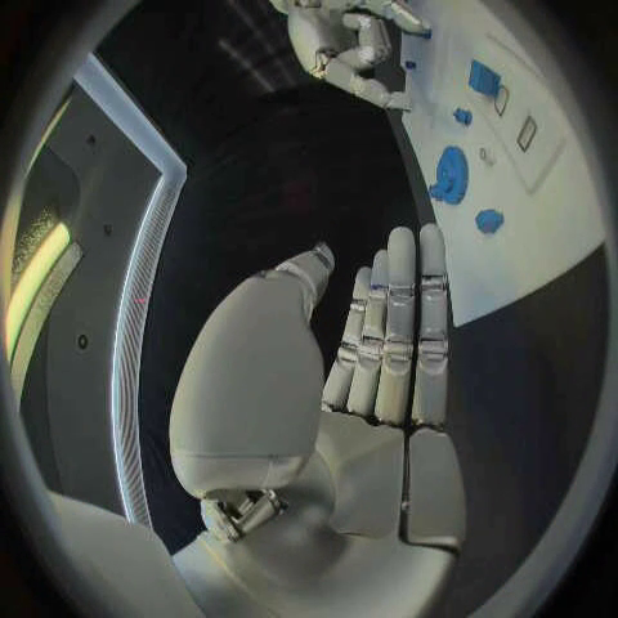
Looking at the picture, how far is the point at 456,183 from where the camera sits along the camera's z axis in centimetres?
14.6

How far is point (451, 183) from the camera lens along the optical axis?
154 millimetres

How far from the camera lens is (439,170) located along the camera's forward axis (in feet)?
0.547

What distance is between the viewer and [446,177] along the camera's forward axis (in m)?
0.159

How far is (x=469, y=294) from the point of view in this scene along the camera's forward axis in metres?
0.168

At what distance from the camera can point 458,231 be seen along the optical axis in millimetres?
177

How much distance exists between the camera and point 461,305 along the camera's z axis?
0.183 m

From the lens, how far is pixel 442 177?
16.6 centimetres
